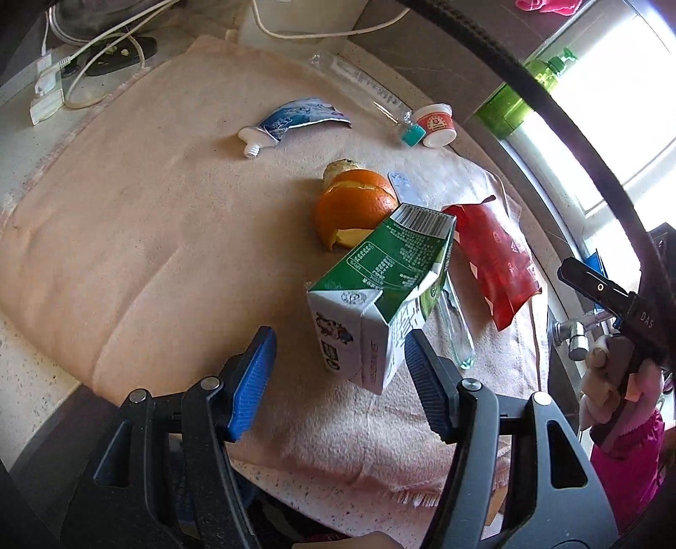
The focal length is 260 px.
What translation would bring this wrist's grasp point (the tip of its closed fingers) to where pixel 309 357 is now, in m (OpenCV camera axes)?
(-0.018, 0.020, 0.020)

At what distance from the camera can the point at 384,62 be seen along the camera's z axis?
430 millimetres

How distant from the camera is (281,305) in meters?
0.163

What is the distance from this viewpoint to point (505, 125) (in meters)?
0.402

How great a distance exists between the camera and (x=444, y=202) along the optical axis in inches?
11.83

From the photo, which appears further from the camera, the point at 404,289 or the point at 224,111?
the point at 224,111

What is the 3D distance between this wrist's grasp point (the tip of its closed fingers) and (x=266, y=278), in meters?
0.066

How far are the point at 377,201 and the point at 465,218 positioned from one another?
0.114m

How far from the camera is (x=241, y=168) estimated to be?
0.196 m

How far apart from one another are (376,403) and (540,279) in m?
0.440

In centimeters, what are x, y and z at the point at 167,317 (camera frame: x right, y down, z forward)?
(-9.6, 2.9, 12.2)

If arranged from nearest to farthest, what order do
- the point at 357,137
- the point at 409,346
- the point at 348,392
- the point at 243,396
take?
the point at 243,396
the point at 409,346
the point at 348,392
the point at 357,137

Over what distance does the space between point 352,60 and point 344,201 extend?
0.512 m

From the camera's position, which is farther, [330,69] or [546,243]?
[546,243]

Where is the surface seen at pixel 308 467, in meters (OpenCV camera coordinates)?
(-0.017, 0.113, 0.114)

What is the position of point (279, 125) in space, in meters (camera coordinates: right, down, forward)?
(-0.054, -0.130, 0.209)

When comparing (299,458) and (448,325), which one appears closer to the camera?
(299,458)

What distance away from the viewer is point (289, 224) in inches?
7.63

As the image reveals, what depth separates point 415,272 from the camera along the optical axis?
0.123 metres

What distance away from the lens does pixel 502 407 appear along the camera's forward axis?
61 mm

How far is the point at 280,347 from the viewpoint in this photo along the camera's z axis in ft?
0.484

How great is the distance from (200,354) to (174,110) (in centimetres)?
23.3

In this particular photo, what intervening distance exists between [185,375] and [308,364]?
7.2 cm

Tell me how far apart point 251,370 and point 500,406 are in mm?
86

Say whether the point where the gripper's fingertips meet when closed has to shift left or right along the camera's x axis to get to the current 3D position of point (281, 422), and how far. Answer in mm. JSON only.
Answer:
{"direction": "left", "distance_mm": 31}

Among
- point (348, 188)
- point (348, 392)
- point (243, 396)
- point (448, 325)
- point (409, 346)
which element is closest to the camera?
point (243, 396)

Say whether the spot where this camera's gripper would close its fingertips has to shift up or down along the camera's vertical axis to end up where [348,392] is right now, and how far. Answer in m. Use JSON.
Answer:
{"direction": "down", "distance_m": 0.042}
